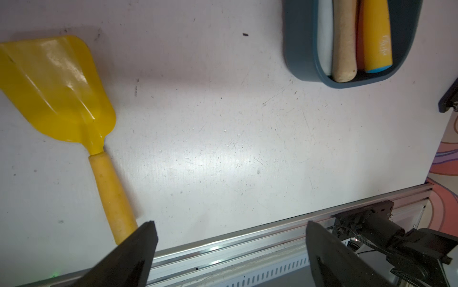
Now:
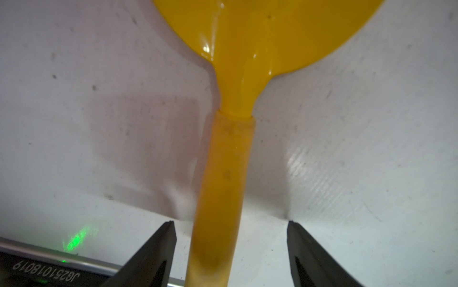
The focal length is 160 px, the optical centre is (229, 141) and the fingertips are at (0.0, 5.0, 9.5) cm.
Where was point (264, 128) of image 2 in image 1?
[118, 153]
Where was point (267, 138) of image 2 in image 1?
[121, 156]
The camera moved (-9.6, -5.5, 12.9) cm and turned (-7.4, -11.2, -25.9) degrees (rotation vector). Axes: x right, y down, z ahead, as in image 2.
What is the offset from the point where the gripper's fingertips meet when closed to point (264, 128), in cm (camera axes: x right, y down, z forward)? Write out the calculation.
In image 1: (118, 153)
Lens distortion: small
Corrected for the turn = (118, 153) rotated by (7.4, 11.2, 25.9) degrees = (167, 94)
Disparity in x = 167 - 264 = -97 px
Pixels from centre = 167 - 229 = -62 px
Depth = (focal length * move right - pixels from centre * move ahead) / disparity = (160 * (-9.6) - (-62) * 12.9) / (-97) = (-1536 - (-799.8)) / (-97) = -736.2 / (-97) = 7.6 cm
Right of the camera = (x - centre x) * depth / focal length = (264 - 229) * 7.6 / 160 = 1.7 cm
Down from the camera = (y - centre y) * depth / focal length = (128 - 141) * 7.6 / 160 = -0.6 cm
From the fingertips = (right, down, depth) - fingertips = (1.7, -0.6, 7.6) - (0.0, 5.0, 9.5) = (1.7, -5.6, -1.9) cm
Between the fingers? no
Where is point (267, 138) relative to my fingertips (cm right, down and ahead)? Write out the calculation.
In image 1: (121, 156)
Lens distortion: small
Corrected for the turn = (121, 156) rotated by (7.4, 11.2, 25.9) degrees = (168, 98)
Disparity in x = 168 - 267 = -99 px
Pixels from centre = 168 - 229 = -61 px
Depth = (focal length * move right - pixels from centre * move ahead) / disparity = (160 * (-9.6) - (-61) * 12.9) / (-99) = (-1536 - (-786.9)) / (-99) = -749.1 / (-99) = 7.6 cm
Right of the camera = (x - centre x) * depth / focal length = (267 - 229) * 7.6 / 160 = 1.8 cm
Down from the camera = (y - centre y) * depth / focal length = (138 - 141) * 7.6 / 160 = -0.1 cm
From the fingertips = (right, down, depth) - fingertips = (1.8, -0.1, 7.6) - (0.0, 5.0, 9.5) = (1.8, -5.1, -1.9) cm
Between the fingers? no
